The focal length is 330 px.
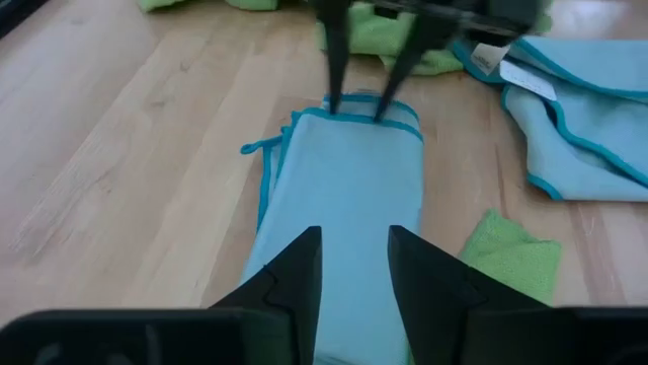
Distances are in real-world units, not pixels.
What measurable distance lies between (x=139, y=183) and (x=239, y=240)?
0.09 meters

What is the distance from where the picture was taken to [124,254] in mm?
213

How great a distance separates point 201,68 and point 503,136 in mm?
284

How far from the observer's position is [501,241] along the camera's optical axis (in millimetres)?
217

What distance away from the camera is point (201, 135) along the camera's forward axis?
0.27 meters

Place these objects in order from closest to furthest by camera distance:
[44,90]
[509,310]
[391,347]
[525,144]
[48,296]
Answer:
[509,310] < [391,347] < [48,296] < [525,144] < [44,90]

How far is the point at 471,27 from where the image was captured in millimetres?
208

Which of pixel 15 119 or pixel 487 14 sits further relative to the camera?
pixel 15 119

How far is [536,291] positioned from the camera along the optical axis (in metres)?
0.19

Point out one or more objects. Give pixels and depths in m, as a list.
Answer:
- folded blue towel (344,193): 0.211 m

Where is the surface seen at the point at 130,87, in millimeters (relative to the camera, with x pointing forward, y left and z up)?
(301, 182, 91)

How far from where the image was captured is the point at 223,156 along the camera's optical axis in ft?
0.85

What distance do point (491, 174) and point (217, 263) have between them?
21.2cm

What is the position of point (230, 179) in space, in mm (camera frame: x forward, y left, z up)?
(247, 73, 4)

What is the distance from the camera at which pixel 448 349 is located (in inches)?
2.64

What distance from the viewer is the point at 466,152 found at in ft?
0.87

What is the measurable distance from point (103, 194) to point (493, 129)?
315 mm

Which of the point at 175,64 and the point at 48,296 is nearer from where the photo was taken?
the point at 48,296
